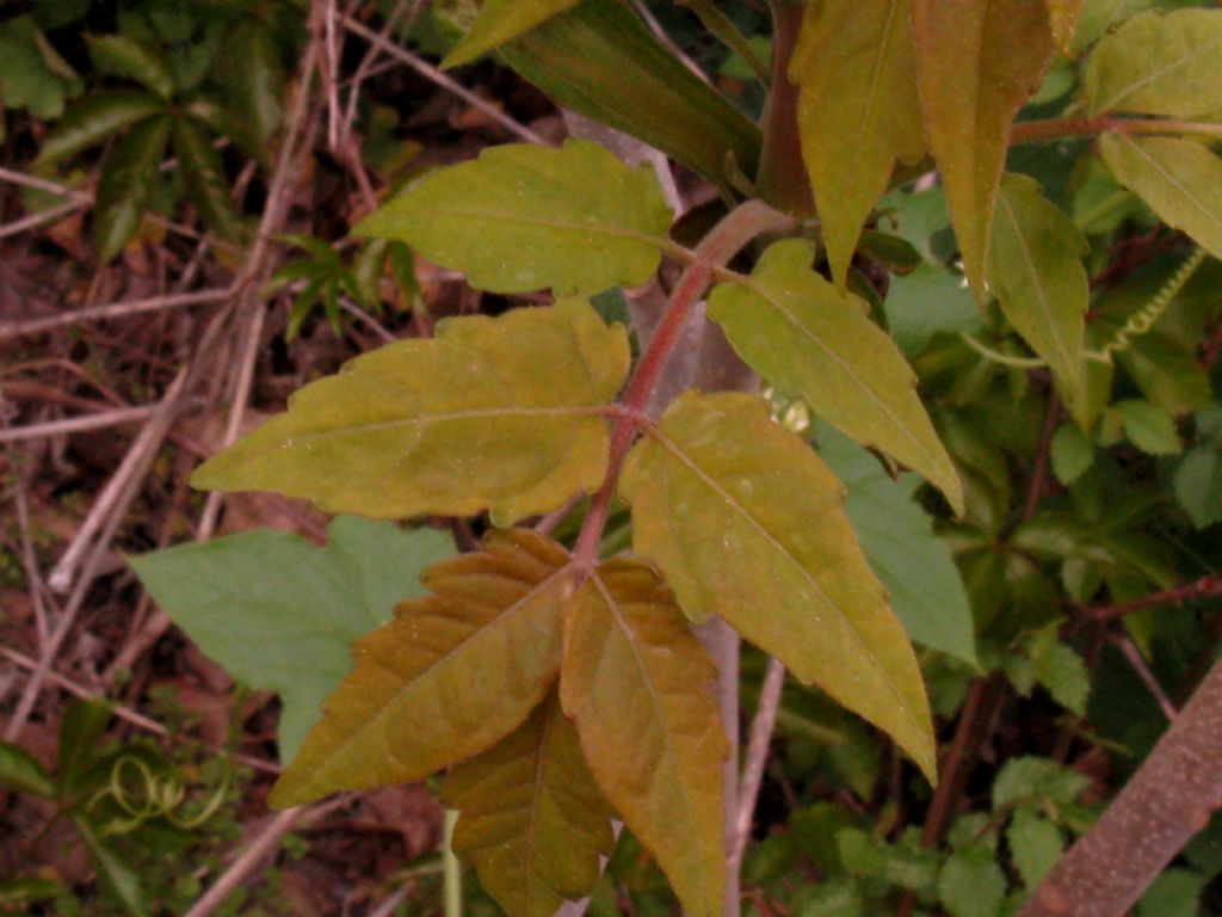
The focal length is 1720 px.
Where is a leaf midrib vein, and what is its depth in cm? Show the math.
Location: (785, 554)
Opposite edges: (656, 426), (913, 720)
Size in pixels = √((913 − 656)² + (720 − 426)²) = 390 px
True size ≈ 5.7 cm
Depth = focal length × true size ÷ size in pixels = 1720 × 5.7 ÷ 390 = 25.1 cm
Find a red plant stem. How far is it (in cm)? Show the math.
Location: (665, 344)
Opposite edges: (573, 560), (750, 201)
Size in pixels = √((750 − 573)² + (560 − 201)²) = 400 px
True size ≈ 6.3 cm
Depth = focal length × true size ÷ size in pixels = 1720 × 6.3 ÷ 400 = 27.1 cm
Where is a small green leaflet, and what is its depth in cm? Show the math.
Location: (449, 420)
Opposite edges: (192, 482), (621, 380)
Size in pixels = √((621 − 192)² + (482 − 380)²) = 441 px
True size ≈ 6.4 cm
Depth = focal length × true size ÷ size in pixels = 1720 × 6.4 ÷ 441 = 25.0 cm
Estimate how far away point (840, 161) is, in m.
0.23
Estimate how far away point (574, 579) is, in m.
0.25
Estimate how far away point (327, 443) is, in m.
0.24
